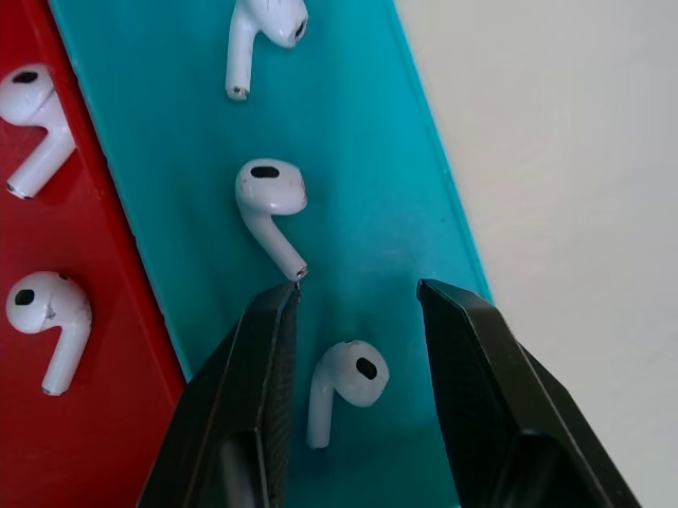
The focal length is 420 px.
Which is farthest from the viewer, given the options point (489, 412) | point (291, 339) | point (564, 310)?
point (564, 310)

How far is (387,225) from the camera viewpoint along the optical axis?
0.368ft

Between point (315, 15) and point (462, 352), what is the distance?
0.312 feet

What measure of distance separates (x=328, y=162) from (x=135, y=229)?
2.02 inches

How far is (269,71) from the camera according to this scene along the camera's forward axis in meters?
0.111

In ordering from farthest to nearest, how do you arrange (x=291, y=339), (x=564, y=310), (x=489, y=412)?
(x=564, y=310) → (x=291, y=339) → (x=489, y=412)

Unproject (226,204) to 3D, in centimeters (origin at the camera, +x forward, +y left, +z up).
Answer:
(10.6, 2.7, 1.2)

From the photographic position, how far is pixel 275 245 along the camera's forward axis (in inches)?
4.05

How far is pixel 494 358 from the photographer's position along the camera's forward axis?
0.065 metres

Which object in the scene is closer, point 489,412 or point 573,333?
point 489,412

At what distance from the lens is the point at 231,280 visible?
4.15 inches

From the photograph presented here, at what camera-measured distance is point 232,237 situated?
4.18 inches

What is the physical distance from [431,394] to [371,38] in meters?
0.097

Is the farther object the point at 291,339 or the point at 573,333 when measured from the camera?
the point at 573,333

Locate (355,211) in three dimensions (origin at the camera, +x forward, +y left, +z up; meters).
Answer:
(0.111, -0.006, 0.010)

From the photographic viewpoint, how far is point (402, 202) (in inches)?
4.50

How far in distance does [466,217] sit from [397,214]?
2.5 cm

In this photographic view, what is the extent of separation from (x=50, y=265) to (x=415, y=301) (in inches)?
3.72

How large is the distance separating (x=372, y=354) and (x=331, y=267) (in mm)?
24

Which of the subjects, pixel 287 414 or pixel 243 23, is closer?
pixel 287 414

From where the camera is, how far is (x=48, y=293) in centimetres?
10.4

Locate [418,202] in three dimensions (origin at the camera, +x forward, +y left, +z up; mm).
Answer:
(117, -24, 13)

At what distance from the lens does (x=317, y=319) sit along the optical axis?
107 millimetres
